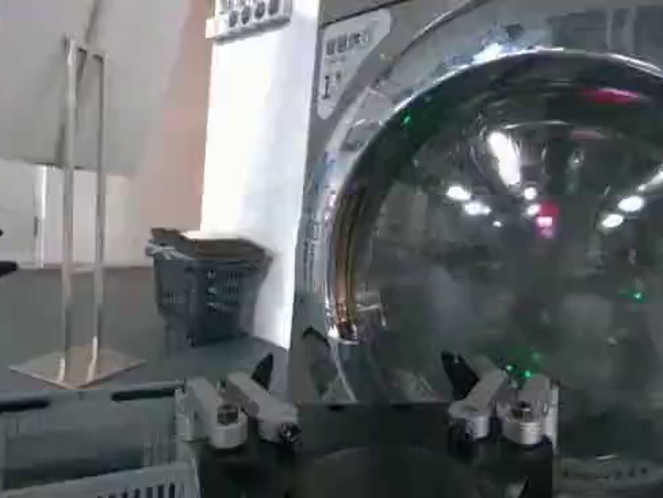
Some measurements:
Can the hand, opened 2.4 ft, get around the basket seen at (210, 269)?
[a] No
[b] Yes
b

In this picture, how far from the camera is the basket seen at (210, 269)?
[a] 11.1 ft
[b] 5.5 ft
b

